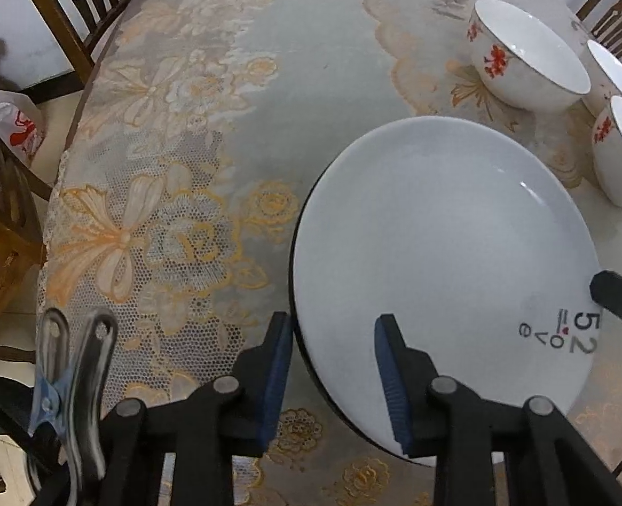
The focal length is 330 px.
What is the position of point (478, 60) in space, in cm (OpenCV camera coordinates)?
(13.3, -15.5, 20.4)

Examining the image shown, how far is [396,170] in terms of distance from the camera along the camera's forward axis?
147 millimetres

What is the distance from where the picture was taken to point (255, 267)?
17.2 centimetres

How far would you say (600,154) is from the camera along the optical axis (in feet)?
0.63

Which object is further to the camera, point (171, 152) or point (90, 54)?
point (90, 54)

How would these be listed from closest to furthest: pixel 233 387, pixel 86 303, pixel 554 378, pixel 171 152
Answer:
pixel 233 387 → pixel 554 378 → pixel 86 303 → pixel 171 152

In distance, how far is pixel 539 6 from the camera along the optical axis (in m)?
0.35

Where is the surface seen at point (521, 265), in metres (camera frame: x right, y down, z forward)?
(0.114, 0.008, 0.151)

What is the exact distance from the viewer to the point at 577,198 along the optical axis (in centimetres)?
21.0

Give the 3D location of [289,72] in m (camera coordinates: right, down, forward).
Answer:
(-0.018, -0.134, 0.218)

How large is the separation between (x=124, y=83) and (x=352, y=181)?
8.31 inches

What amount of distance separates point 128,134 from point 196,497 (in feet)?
0.72

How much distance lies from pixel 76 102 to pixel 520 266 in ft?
5.33

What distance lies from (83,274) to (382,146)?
182 mm

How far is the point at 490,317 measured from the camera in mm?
148

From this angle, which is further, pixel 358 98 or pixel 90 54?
pixel 90 54

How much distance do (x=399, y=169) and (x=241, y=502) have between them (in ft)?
0.62

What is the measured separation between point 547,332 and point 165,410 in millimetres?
179

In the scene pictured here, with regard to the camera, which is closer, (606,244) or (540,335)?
(540,335)

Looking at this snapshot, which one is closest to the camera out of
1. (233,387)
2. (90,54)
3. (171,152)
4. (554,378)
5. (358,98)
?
(233,387)

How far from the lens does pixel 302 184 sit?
189mm

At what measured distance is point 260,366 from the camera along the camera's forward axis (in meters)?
0.09

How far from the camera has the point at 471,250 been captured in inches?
6.05
